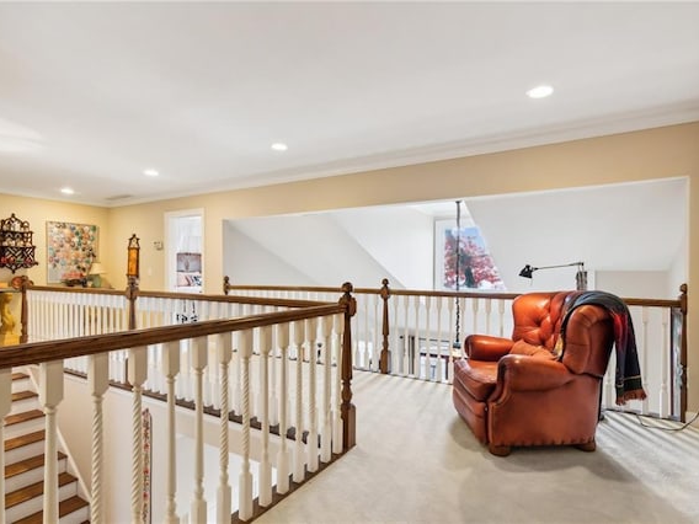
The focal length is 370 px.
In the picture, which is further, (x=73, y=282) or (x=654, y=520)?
(x=73, y=282)

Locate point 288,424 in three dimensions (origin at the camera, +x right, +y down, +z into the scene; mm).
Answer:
(-449, 1215, 2761)

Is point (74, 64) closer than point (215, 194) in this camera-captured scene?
Yes

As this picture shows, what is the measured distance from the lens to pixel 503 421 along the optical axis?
2.22 m

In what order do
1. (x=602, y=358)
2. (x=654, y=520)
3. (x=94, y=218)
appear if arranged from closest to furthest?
(x=654, y=520) → (x=602, y=358) → (x=94, y=218)

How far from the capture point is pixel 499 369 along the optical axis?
7.37ft

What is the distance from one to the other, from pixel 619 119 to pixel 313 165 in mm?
3118

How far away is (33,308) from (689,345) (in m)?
6.87

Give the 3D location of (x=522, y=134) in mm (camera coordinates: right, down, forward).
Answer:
(1588, -1167, 3292)

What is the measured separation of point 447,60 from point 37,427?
5.21 metres

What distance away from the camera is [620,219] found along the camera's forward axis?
3.77 m

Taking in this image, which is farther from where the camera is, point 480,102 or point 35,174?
point 35,174

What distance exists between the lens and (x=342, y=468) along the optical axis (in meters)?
2.14

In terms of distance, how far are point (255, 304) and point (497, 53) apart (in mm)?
2334

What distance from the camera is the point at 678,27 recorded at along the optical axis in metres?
1.85

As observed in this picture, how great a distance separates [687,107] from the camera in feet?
8.70

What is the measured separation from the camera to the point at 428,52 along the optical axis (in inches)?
83.3

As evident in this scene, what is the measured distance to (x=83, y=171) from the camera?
490 centimetres

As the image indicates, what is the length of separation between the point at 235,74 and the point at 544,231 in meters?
3.66

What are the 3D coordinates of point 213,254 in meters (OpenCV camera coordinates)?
(-2.02, -0.12, 5.60)

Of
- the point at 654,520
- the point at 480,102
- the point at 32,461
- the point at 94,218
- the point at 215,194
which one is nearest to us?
the point at 654,520

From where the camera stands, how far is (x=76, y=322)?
13.9ft

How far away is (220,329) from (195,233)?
19.7ft
